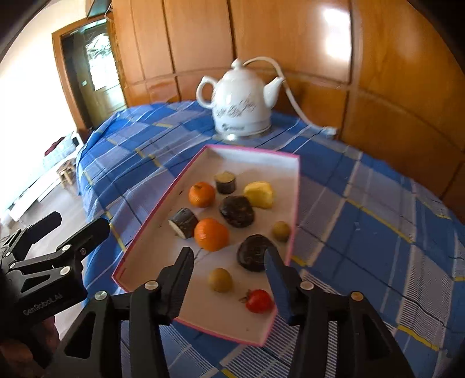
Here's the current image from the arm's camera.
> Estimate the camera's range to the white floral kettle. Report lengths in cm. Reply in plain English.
Approximately 35.7cm.
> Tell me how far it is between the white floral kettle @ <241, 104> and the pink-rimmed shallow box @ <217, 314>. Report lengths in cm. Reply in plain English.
Around 39.4cm, point to point.
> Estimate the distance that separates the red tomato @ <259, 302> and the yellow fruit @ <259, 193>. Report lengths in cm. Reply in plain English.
Somewhere around 15.2cm.
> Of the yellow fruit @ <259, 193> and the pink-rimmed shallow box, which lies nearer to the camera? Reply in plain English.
The pink-rimmed shallow box, it seems.
